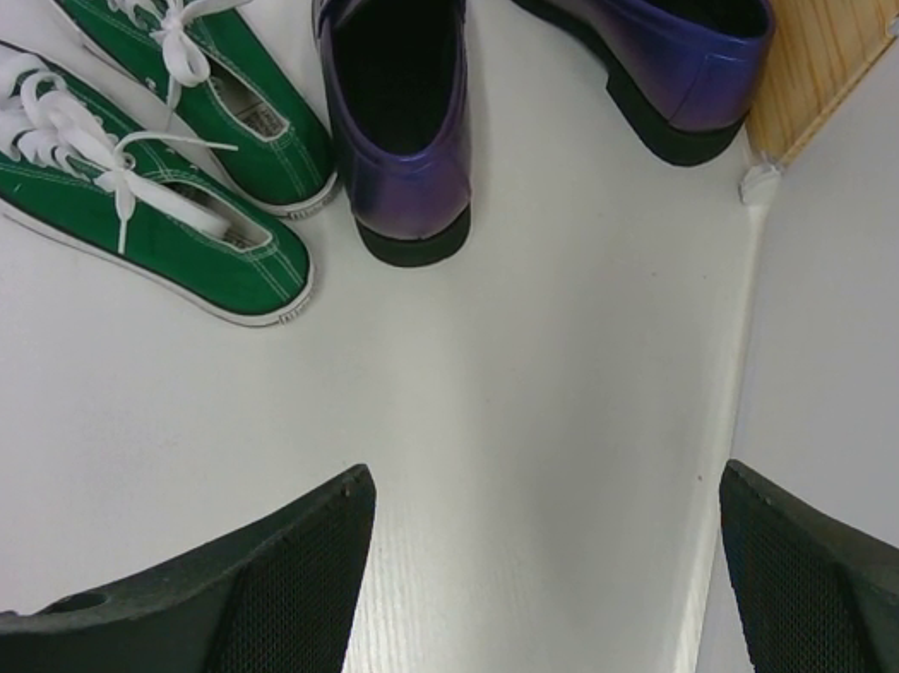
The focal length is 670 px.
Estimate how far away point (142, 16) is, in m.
0.366
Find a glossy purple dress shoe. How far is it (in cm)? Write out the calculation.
Pixel: (389, 35)
Endpoints: (332, 124), (469, 119)
Span in the image = sqrt((469 - 332)^2 + (124 - 119)^2) = 137 px
True span: about 7.3 cm
Depth = focal length * true span / span in the image = 670 * 7.3 / 137 = 35.7 cm
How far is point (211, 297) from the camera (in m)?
0.383
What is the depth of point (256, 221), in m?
0.357
